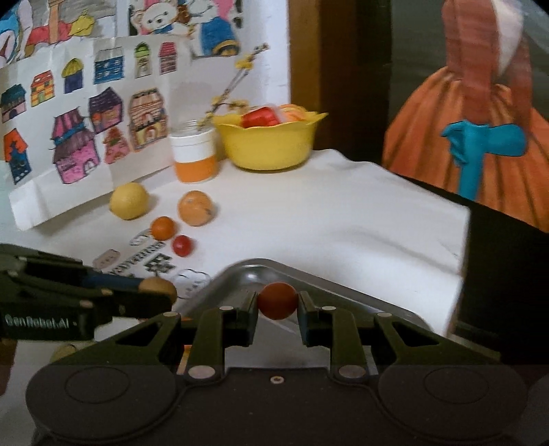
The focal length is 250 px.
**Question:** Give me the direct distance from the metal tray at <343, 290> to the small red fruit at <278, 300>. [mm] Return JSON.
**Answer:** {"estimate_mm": 95}

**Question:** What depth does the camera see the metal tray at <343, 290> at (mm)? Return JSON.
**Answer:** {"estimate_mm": 213}

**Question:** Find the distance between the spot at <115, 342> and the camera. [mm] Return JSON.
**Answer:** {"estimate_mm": 61}

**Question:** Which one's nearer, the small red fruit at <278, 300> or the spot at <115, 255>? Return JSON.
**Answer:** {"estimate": "small red fruit at <278, 300>"}

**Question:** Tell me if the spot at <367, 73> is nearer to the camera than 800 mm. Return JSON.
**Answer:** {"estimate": true}

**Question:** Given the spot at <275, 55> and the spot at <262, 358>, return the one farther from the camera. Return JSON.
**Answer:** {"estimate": "spot at <275, 55>"}

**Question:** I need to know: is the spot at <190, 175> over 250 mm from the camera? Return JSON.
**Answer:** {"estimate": true}

